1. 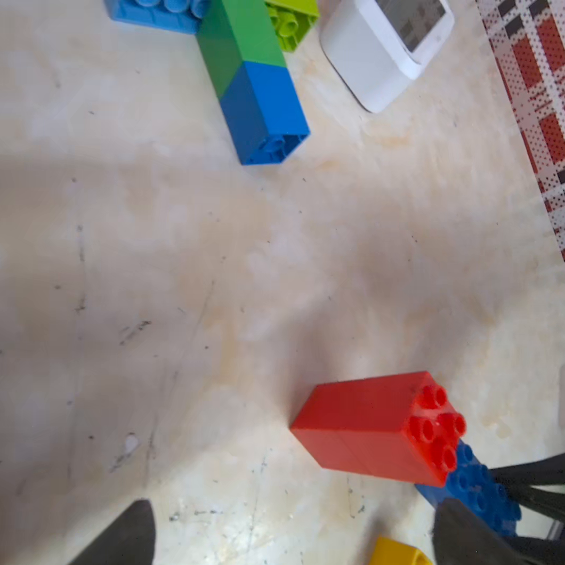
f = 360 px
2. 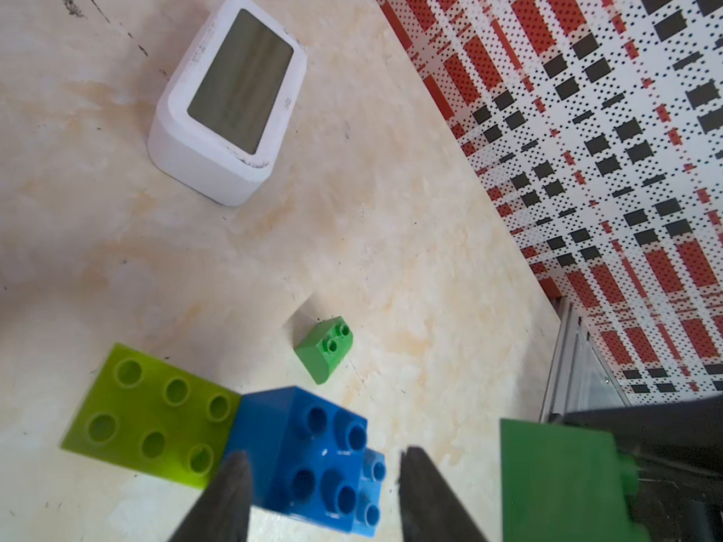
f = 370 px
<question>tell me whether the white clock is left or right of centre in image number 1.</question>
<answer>Right.</answer>
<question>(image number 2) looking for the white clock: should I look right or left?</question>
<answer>Left.</answer>
